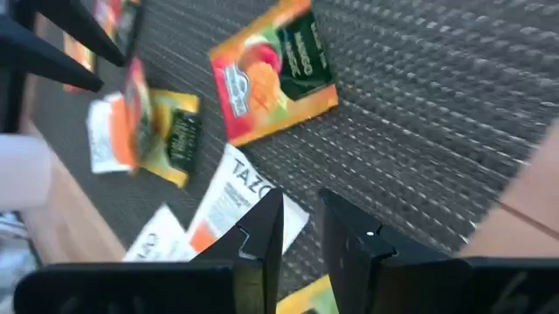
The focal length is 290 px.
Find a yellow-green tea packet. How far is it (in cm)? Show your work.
Pixel: (169, 160)
Opposite edges: (167, 179), (176, 92)
Size in the image = √((176 - 167)² + (179 - 92)²) = 87 px
True size ≈ 6.5 cm
Depth = focal length · true size / size in the image = 290 · 6.5 / 87 = 21.7 cm
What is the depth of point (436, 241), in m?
0.119
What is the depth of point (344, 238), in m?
0.078
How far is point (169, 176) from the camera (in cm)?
21.3
